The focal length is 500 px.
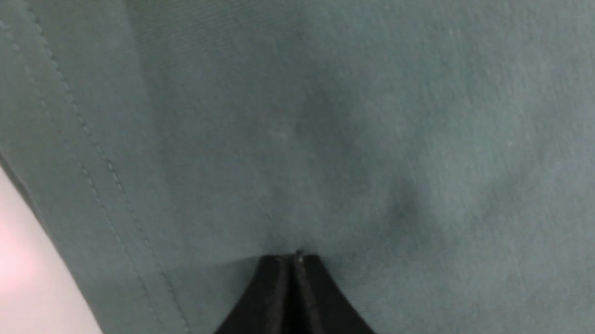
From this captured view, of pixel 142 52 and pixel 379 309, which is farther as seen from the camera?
pixel 379 309

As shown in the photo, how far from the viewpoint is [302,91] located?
0.324 feet

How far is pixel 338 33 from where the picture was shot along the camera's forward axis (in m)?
0.09

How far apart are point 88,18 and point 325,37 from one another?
0.146ft

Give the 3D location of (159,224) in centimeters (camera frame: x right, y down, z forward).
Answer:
(-3.0, 1.3, 11.0)

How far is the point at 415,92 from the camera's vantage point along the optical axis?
3.88 inches

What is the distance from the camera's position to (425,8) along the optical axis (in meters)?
0.09

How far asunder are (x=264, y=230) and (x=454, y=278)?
0.04m

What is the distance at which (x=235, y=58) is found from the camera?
96 mm

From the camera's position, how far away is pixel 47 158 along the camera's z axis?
0.10 metres

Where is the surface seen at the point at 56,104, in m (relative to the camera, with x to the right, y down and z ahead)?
(-0.048, -0.013, 0.100)

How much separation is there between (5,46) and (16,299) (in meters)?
0.06

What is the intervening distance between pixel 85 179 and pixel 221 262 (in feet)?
0.11

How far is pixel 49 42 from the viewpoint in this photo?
0.313 ft

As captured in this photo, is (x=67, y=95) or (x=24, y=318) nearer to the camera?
(x=67, y=95)

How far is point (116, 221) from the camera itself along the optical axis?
0.11 meters

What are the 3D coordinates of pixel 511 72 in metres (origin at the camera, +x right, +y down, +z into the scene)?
(0.040, -0.018, 0.097)

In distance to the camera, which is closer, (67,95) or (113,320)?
(67,95)

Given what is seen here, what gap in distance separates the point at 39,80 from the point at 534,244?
10.7cm

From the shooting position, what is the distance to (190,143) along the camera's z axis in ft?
0.34

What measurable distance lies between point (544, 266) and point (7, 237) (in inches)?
4.73
